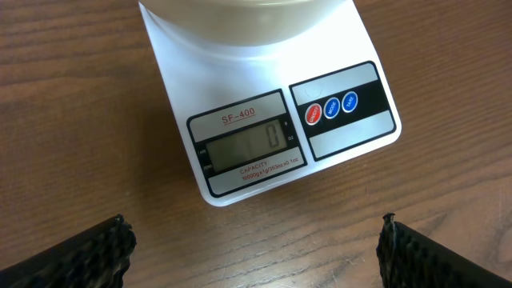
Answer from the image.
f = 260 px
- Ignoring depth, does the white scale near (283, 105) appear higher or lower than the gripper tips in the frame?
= higher
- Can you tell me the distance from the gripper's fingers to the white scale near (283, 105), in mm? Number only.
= 103
